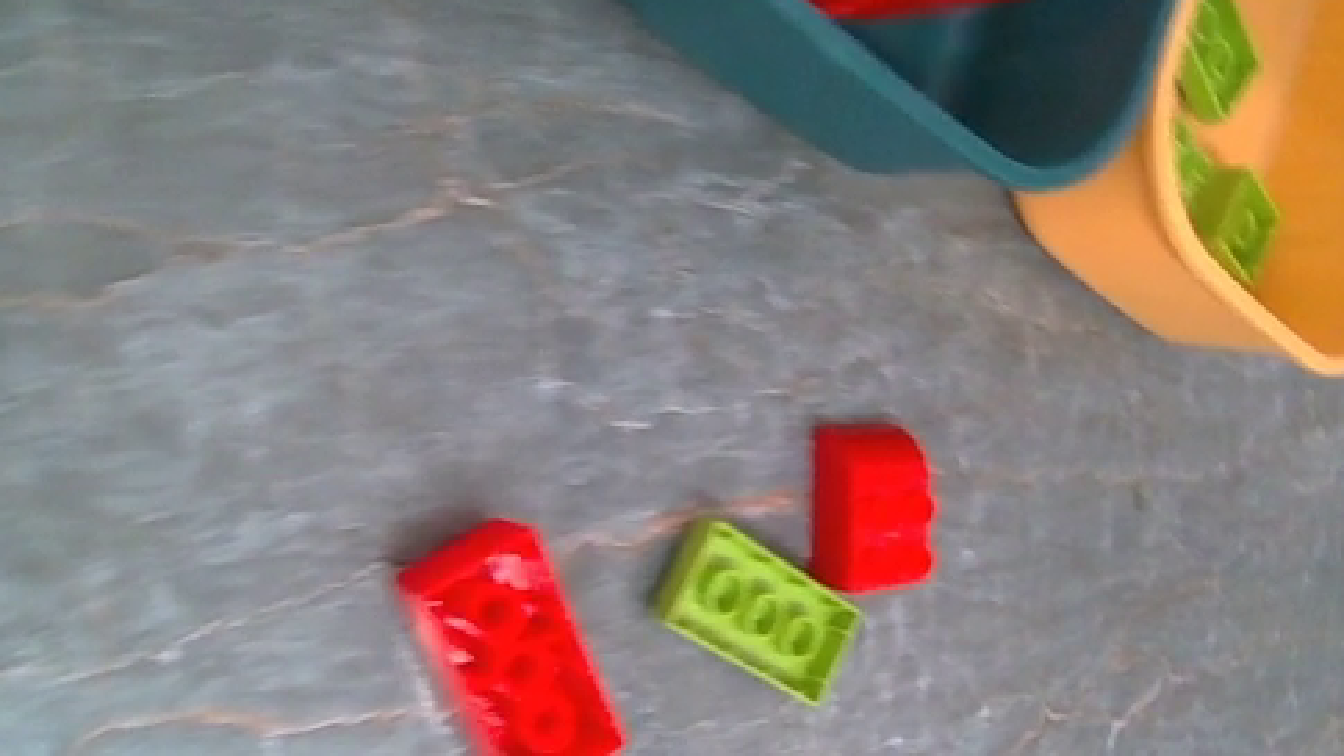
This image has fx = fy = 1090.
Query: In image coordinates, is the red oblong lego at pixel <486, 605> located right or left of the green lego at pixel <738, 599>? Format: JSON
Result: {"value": "left"}
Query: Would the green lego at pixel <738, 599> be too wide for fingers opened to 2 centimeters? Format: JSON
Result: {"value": true}
